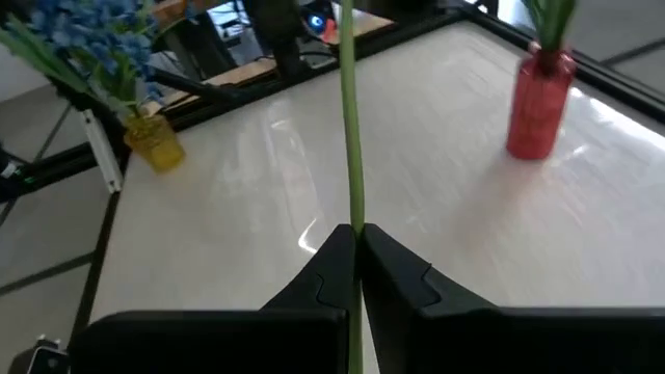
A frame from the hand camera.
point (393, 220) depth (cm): 39.6
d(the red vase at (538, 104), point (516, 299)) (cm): 19.9
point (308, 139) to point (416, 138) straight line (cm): 17.1
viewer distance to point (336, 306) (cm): 5.8
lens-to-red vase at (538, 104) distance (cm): 34.8
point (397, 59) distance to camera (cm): 64.7
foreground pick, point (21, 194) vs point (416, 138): point (416, 138)
